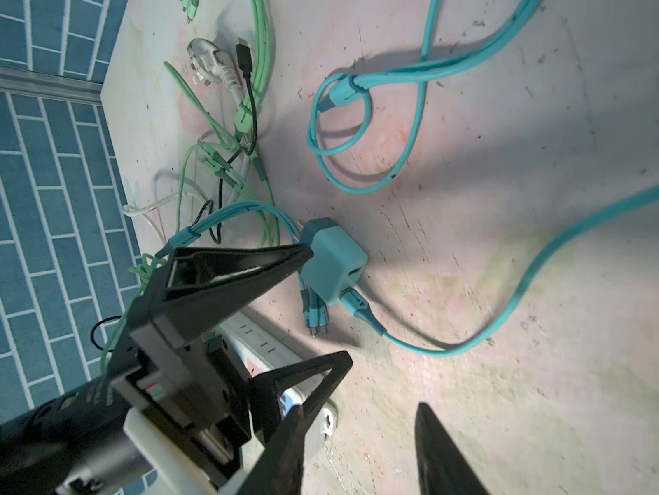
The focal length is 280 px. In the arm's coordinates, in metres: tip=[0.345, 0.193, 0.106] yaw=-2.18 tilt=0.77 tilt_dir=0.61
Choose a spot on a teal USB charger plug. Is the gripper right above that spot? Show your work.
Teal USB charger plug: pixel (333, 261)
Spot straight below the gripper: (458, 324)
Offset right in the image ≈ -0.074 m
Offset up in the image ≈ 0.028 m
Image right, in the arm's axes = (cos(yaw), sin(yaw)) = (cos(-2.18), sin(-2.18)) = (-0.572, -0.820)
Image up, in the arm's axes = (-sin(yaw), cos(yaw)) = (0.820, -0.572)
Move = offset right × image right + offset up × image up = -0.074 × (-0.572, -0.820) + 0.028 × (0.820, -0.572) = (0.065, 0.045) m
Target = tip + move = (0.345, 0.193) + (0.065, 0.045) = (0.410, 0.238) m
Distance to move = √(0.065² + 0.045²) = 0.079 m
Lined up (within 0.02 m)? 0.079 ≥ 0.02, so no
